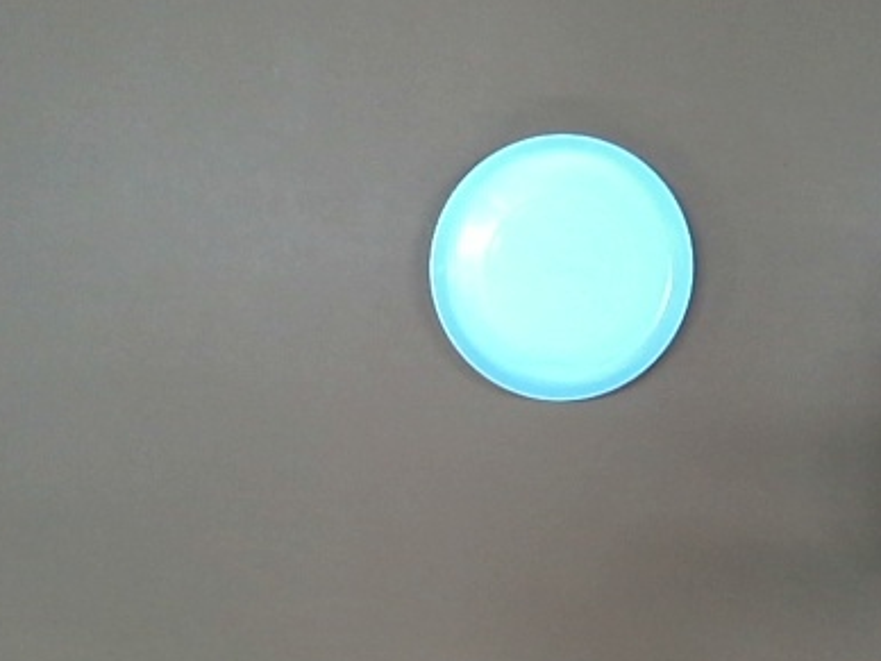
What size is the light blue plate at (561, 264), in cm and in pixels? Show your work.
Physical size ≈ 18.6 cm
Opposite edges: (560, 135), (560, 400)
Size in pixels = 400 − 135 = 265 px
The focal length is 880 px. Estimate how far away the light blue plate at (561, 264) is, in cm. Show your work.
Distance = focal length × physical size ÷ size in pixels = 880 × 18.6 ÷ 265 = 61.8 cm
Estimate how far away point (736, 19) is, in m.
0.610
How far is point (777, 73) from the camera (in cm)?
61.4
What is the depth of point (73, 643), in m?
0.694
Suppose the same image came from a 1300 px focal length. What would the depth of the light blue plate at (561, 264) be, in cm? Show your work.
Distance = focal length × physical size ÷ size in pixels = 1300 × 18.6 ÷ 265 = 91.2 cm
